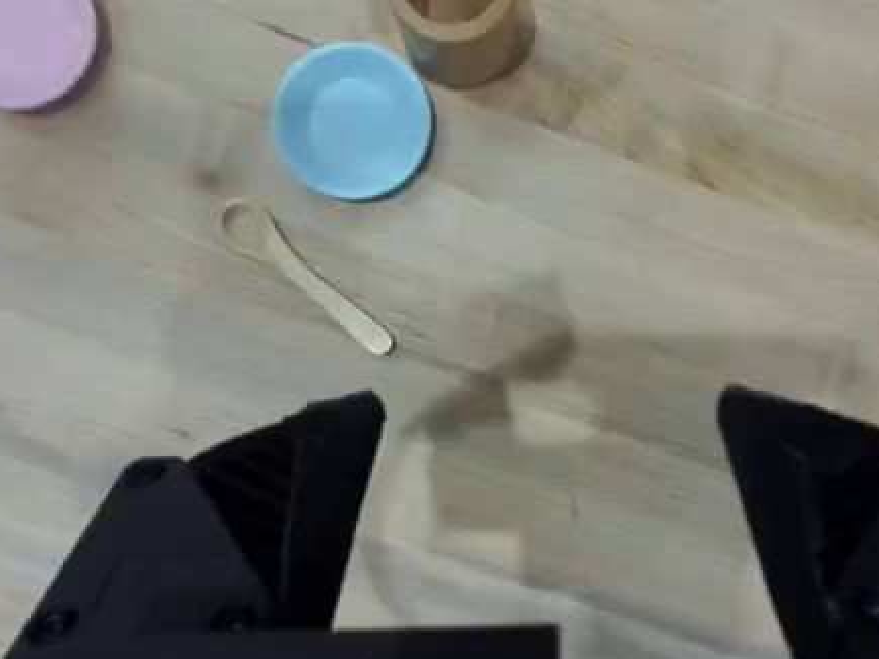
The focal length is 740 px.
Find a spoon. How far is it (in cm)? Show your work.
Location: (302, 275)
Opposite edges: (225, 201), (379, 355)
Apparent size = sqrt((379 - 225)^2 + (355 - 201)^2) = 218 px
Actual size: about 11.2 cm
Depth = focal length * actual size / apparent size = 740 * 11.2 / 218 = 38.0 cm
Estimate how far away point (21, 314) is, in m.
0.377
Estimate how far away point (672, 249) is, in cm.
39.0
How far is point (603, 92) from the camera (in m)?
0.389
